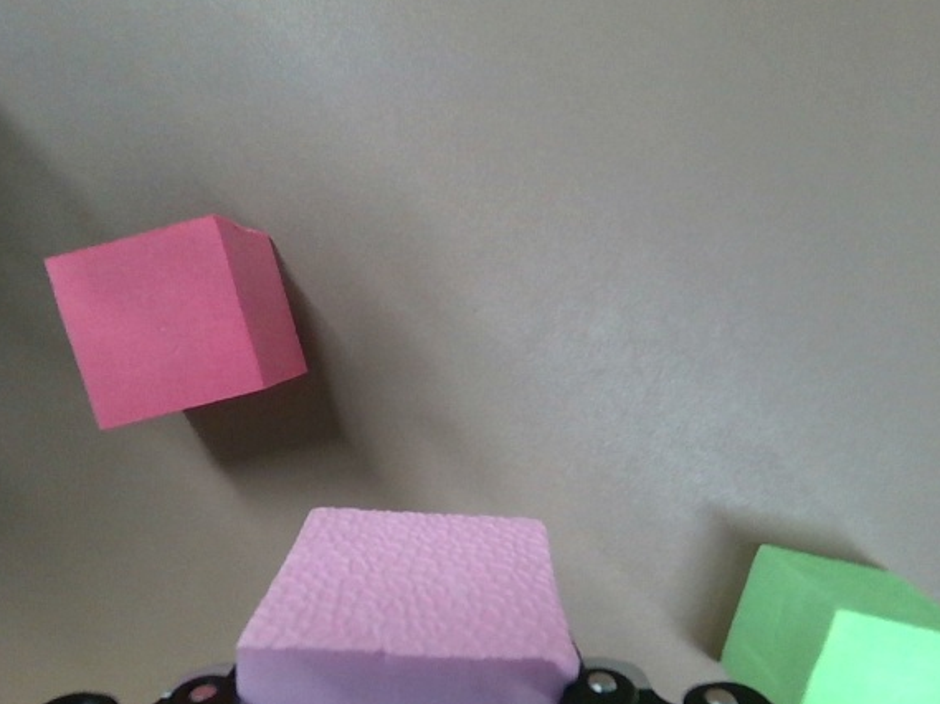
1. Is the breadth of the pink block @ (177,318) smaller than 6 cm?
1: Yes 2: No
2
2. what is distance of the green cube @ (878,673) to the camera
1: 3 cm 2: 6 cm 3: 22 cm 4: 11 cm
3
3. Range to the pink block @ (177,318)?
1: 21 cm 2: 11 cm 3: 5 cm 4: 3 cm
1
